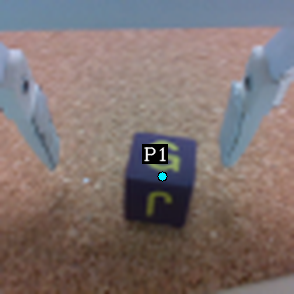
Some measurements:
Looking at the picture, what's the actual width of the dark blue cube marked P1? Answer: It's about 3 centimetres across.
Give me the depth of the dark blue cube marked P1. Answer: Maybe 18 centimetres.
